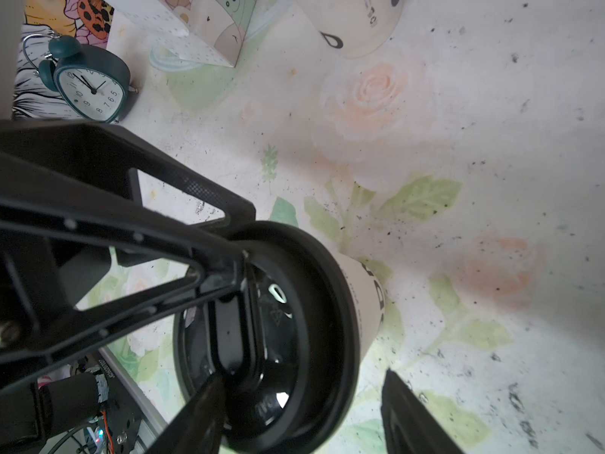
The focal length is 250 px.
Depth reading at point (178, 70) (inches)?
13.4
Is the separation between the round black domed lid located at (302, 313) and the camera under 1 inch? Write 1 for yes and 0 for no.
0
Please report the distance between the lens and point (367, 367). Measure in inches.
7.2
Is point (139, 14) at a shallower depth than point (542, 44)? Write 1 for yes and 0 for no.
0
